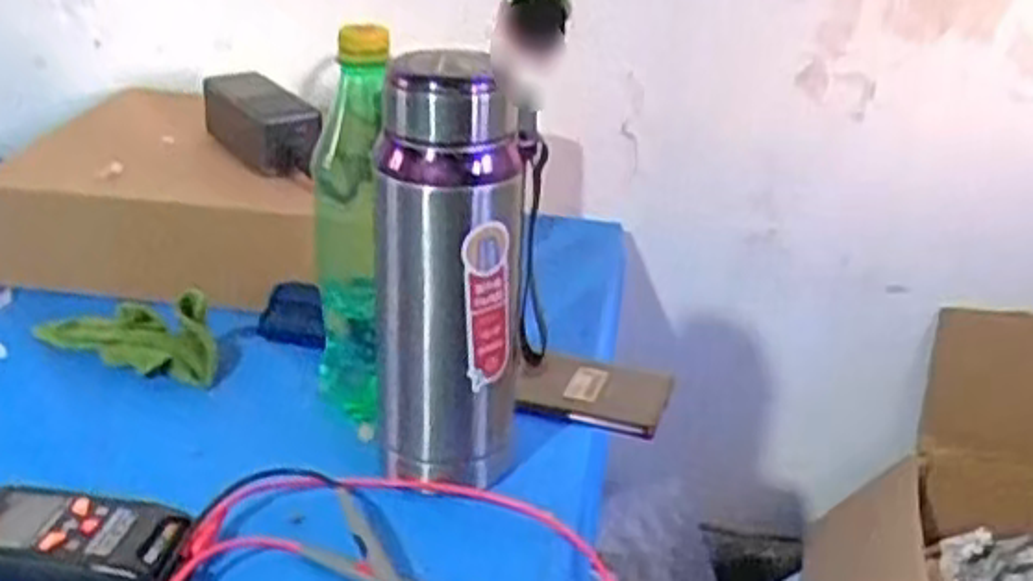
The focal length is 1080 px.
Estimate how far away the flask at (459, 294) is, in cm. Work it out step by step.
Edges: (448, 50), (448, 482)
Physical size: about 23.7 cm
Apparent size = 482 - 50 = 432 px
Depth = focal length * physical size / apparent size = 1080 * 23.7 / 432 = 59.2 cm
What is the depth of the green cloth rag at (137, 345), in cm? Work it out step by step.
Edges: (34, 336), (208, 303)
Physical size: about 11.9 cm
Apparent size = sqrt((208 - 34)^2 + (336 - 303)^2) = 177 px
Depth = focal length * physical size / apparent size = 1080 * 11.9 / 177 = 72.6 cm
